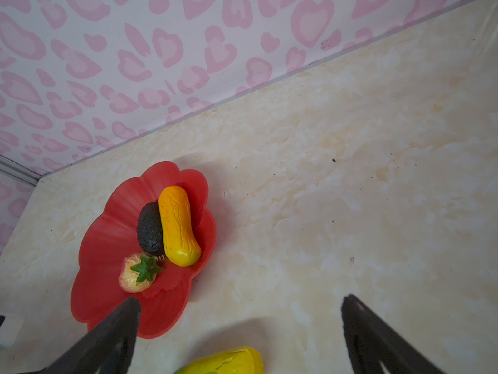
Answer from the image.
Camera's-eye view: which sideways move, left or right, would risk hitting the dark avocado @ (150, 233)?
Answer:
left
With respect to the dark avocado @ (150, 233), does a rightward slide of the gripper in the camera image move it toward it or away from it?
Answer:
away from it
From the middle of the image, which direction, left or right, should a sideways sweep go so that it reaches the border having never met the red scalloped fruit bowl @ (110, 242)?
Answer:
right
